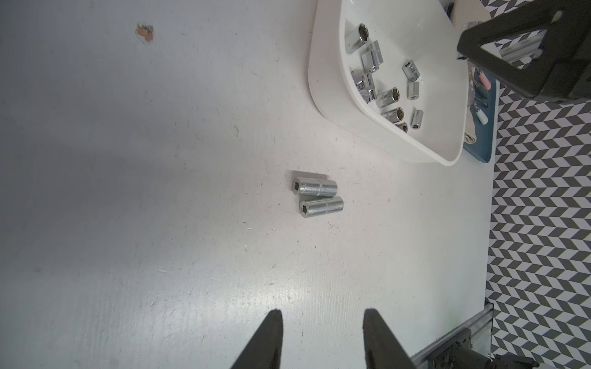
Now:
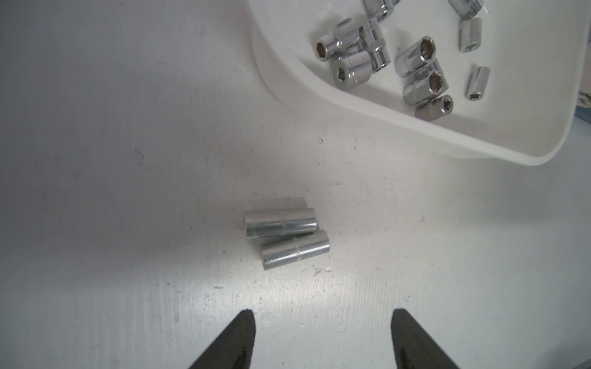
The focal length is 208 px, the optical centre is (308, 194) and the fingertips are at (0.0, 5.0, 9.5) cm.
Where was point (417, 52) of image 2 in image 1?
[390, 95]
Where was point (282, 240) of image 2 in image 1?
[316, 199]
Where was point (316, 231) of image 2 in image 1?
[334, 196]
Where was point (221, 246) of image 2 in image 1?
[277, 200]
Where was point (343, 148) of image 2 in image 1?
[347, 146]
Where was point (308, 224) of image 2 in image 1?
[332, 189]
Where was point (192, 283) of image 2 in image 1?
[258, 224]
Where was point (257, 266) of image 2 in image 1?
[297, 217]
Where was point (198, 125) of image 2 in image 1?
[270, 116]
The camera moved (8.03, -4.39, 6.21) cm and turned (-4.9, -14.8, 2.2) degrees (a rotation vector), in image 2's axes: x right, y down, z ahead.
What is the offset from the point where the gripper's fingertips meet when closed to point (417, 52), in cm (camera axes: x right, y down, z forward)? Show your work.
Match in image 1: (390, 95)
Lens distortion: small
Without the rotation = (390, 95) rotated by (4.9, 14.8, -2.2) degrees = (462, 49)
Shift in x = 462 - 417 = 45 px
Pixels from centre = 462 - 308 = 154 px
Depth = (focal length * move right - pixels from centre * move ahead) / shift = (208 * 8.03 - 154 * 6.21) / 45 = (1670.24 - 956.34) / 45 = 713.9 / 45 = 15.9 cm
Right of the camera ~ 8.3 cm
Down from the camera ~ -10.3 cm
From the fingertips = (right, down, depth) - fingertips = (8.3, -10.3, 15.9) - (0.0, 5.0, 9.5) = (8.3, -15.3, 6.4) cm
Between the fingers? no
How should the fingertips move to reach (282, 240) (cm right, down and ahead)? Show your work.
Match in image 1: (316, 199)
Lens distortion: small
Without the rotation = (316, 199) rotated by (4.9, 14.8, -2.2) degrees = (372, 180)
Shift in x = 372 - 282 = 90 px
Pixels from centre = 372 - 308 = 64 px
Depth = (focal length * move right - pixels from centre * move ahead) / shift = (208 * 8.03 - 64 * 6.21) / 90 = (1670.24 - 397.44) / 90 = 1272.8 / 90 = 14.1 cm
Right of the camera = (x - centre x) * depth / focal length = (282 - 308) * 14.1 / 208 = -1.8 cm
Down from the camera = (y - centre y) * depth / focal length = (240 - 194) * 14.1 / 208 = 3.1 cm
From the fingertips = (right, down, depth) - fingertips = (-1.8, 3.1, 14.1) - (0.0, 5.0, 9.5) = (-1.8, -1.9, 4.6) cm
Between the fingers? no
